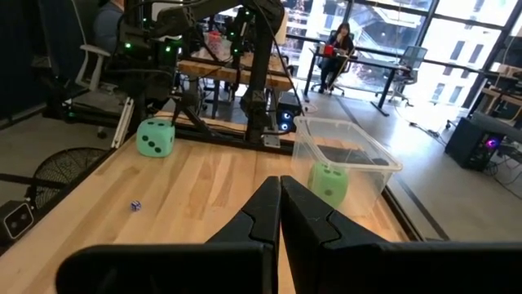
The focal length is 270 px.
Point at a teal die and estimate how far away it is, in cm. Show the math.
Position in the image: (155, 135)
Endpoints: (155, 118), (155, 157)
Span in the image = 157 - 118 = 39 px
Actual span ≈ 10.2 cm
Depth = focal length · actual span / span in the image = 270 · 10.2 / 39 = 70.6 cm
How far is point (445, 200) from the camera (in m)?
2.271
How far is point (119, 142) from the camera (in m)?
0.721
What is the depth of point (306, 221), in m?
0.071
